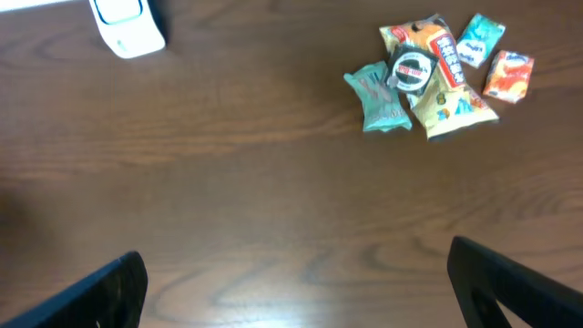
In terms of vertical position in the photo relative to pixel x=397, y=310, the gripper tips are further up.
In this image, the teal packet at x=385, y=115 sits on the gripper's right.
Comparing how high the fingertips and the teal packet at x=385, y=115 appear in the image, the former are lower.
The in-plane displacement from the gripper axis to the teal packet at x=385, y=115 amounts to 14.5 cm right and 4.9 cm down.
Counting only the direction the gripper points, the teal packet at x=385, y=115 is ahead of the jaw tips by 36.7 cm.
